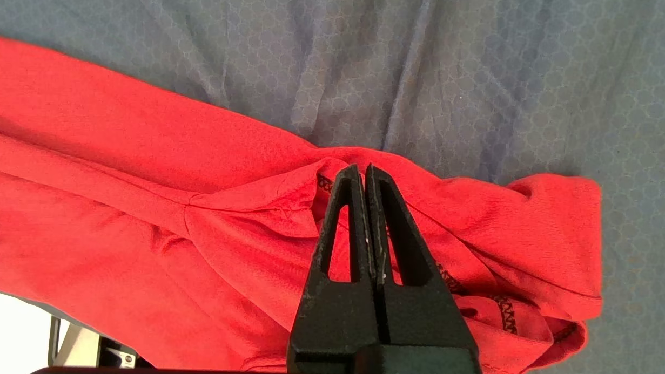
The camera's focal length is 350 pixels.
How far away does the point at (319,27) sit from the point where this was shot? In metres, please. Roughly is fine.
0.18 metres.
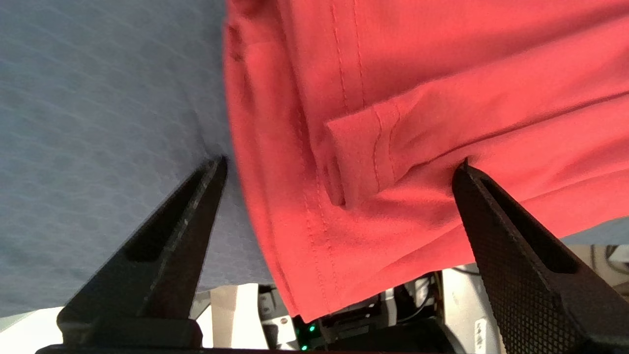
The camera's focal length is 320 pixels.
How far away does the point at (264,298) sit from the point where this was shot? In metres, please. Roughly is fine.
0.53 metres.
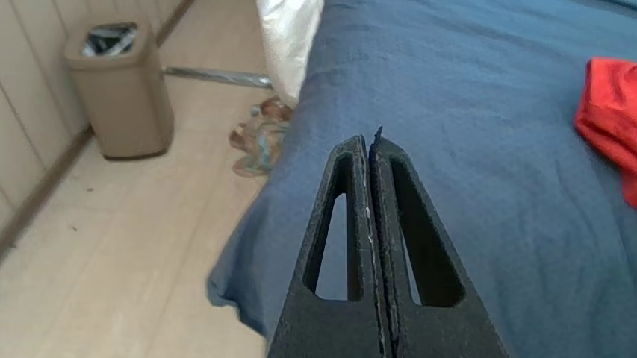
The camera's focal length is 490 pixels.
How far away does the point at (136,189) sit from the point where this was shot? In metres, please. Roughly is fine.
1.33 metres.
